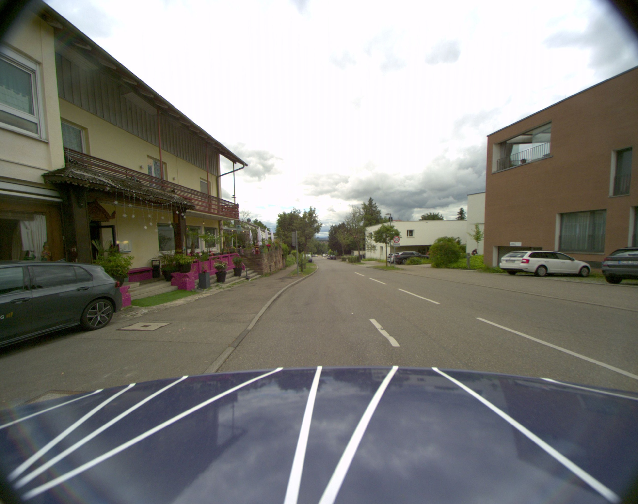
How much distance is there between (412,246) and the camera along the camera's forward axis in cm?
4242

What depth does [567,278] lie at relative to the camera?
12.3 metres

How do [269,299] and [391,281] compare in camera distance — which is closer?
[269,299]

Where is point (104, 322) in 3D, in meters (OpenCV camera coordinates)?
(-4.66, 1.47, 4.85)

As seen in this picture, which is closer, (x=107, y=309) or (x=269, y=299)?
(x=107, y=309)

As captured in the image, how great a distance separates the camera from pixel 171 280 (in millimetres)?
9335

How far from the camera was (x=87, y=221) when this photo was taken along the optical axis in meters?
6.33

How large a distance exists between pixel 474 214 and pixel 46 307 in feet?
123

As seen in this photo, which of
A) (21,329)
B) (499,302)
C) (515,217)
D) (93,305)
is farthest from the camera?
(515,217)

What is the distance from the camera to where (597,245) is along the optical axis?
1363 centimetres

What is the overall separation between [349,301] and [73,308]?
7267mm

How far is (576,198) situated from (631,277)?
27.7ft

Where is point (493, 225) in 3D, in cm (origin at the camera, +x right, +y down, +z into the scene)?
(1488, -249, 1922)

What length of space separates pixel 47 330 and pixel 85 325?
0.62 metres

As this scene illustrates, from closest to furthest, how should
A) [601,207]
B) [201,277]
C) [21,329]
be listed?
[21,329] → [201,277] → [601,207]

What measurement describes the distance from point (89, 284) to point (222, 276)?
6939 millimetres

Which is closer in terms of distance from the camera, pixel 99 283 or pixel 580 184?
pixel 99 283

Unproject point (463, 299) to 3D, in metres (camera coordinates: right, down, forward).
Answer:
(5.56, 1.75, 8.68)

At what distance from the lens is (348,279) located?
54.5 ft

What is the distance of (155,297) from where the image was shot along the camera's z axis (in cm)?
824

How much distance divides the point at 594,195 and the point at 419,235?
29.1 metres

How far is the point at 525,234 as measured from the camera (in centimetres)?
1692

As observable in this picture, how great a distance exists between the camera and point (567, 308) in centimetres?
711
